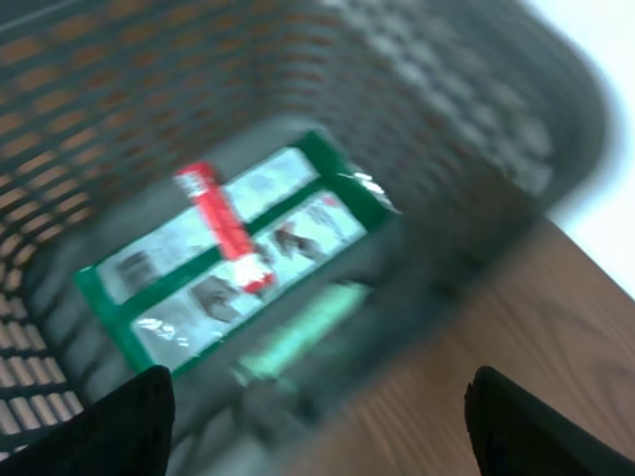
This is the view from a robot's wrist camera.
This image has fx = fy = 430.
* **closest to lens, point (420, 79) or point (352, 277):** point (420, 79)
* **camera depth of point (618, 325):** 51 centimetres
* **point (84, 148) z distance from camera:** 35 centimetres
